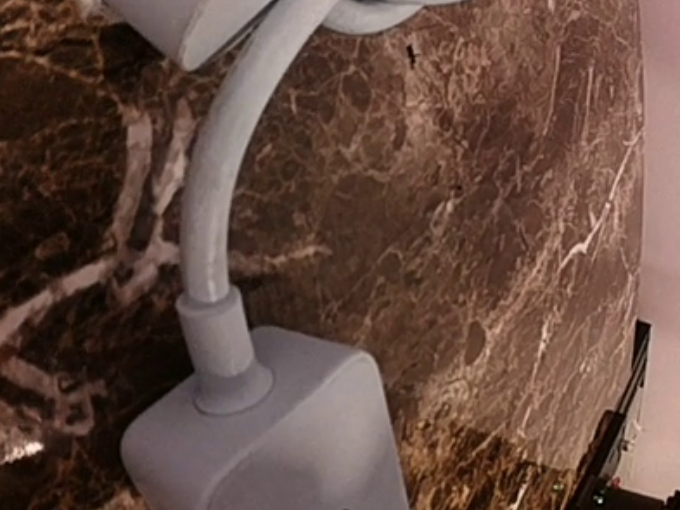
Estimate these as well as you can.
> Which of the point at (130,235) or the point at (331,308) is the shorter distance from the camera?
The point at (130,235)
> The point at (395,299) or the point at (480,204), farther from camera?
The point at (480,204)
> Is the distance from the camera to the point at (258,102) greater than the distance to the point at (537,476)? Return a boolean.
False
> Quick one: depth of the point at (116,97)?
86 millimeters
> Find the distance between the point at (331,308) and the point at (130,235).
57 millimeters
